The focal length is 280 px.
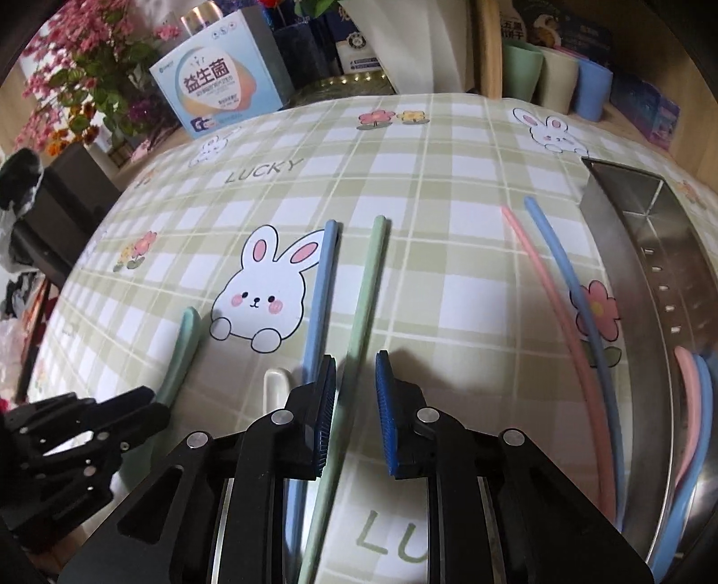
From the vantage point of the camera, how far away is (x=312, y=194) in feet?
0.680

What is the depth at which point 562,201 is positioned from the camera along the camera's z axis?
15.4cm

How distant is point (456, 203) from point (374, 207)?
0.057m

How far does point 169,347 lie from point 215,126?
536mm

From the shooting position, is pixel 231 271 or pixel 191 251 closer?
pixel 231 271

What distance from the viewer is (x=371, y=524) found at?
92 mm

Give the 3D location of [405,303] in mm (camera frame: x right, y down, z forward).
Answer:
(27, 3, 143)

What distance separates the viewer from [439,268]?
0.488ft

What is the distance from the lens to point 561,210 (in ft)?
0.494

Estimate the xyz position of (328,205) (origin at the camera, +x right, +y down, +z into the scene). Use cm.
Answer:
(-1.9, -6.9, 19.6)

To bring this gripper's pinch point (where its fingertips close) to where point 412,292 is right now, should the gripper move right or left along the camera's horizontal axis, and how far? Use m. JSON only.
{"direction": "right", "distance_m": 0.030}

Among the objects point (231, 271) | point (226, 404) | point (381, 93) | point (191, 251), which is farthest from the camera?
point (381, 93)

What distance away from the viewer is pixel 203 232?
0.221 metres

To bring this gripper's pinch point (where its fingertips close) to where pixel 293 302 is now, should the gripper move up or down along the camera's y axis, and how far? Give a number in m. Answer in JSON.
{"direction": "up", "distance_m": 0.034}

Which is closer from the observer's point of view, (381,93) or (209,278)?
(209,278)

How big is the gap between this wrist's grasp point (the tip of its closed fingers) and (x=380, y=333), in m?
0.024

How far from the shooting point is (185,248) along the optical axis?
217mm

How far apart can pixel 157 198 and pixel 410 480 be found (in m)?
0.433

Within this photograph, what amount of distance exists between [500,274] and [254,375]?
0.146 meters

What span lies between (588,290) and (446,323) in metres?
0.093

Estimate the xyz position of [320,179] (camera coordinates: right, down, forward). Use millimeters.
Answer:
(-29, -100, 217)

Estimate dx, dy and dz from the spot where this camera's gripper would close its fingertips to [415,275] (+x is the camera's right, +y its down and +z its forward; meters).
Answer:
(0.032, -0.049, 0.021)

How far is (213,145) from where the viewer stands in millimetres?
347

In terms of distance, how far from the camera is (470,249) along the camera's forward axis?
5.93 inches

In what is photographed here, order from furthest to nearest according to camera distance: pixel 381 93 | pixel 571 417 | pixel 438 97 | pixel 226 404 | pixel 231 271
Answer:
pixel 381 93, pixel 438 97, pixel 231 271, pixel 226 404, pixel 571 417

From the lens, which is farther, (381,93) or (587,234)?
(381,93)

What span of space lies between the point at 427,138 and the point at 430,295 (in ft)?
0.551
